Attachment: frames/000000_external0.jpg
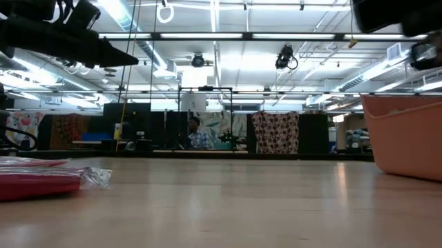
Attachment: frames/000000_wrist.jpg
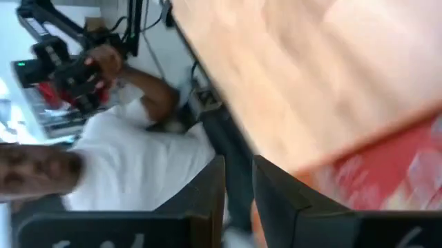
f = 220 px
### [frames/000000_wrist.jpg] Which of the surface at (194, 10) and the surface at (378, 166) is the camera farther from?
Seen from the camera, of the surface at (194, 10) and the surface at (378, 166) the further one is the surface at (194, 10).

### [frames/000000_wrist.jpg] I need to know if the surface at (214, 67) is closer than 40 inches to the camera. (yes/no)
yes

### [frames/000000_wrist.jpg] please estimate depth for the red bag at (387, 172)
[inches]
The camera sees the red bag at (387, 172) at a depth of 5.8 inches.

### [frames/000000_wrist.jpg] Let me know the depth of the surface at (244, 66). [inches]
The distance between the lens and the surface at (244, 66) is 13.3 inches.

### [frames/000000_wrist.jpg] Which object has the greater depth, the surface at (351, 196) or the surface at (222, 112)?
Of the surface at (351, 196) and the surface at (222, 112), the one with the larger depth is the surface at (222, 112).

